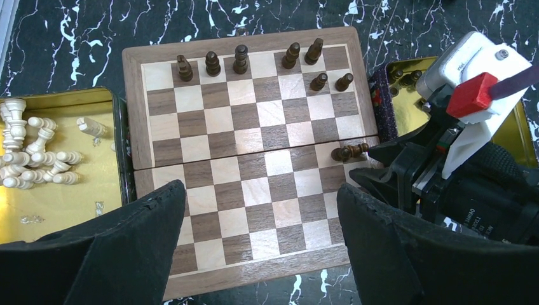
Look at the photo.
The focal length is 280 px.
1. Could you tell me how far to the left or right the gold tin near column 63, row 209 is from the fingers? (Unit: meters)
0.227 m left, roughly.
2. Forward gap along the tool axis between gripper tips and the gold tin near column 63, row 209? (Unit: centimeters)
6.9 cm more.
